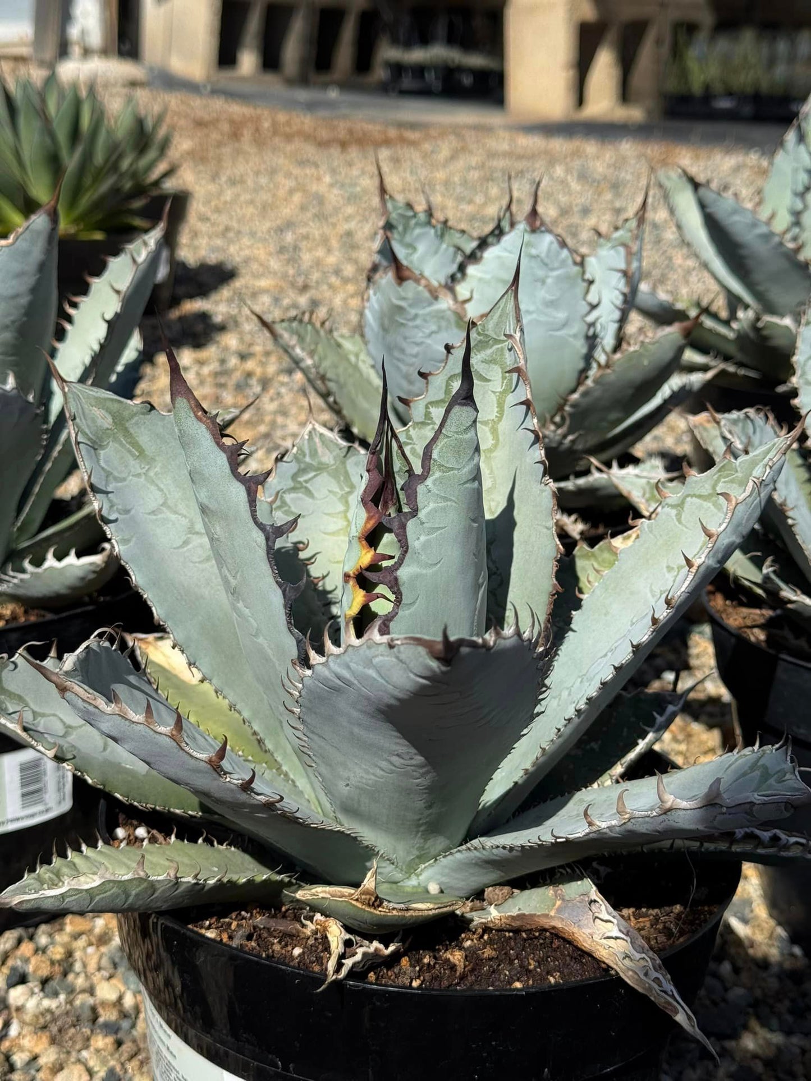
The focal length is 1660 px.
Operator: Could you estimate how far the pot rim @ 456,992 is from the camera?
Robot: 76.3 centimeters
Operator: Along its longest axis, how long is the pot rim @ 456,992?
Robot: 28.2 centimeters
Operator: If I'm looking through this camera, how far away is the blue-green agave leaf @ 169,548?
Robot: 83.9 centimeters
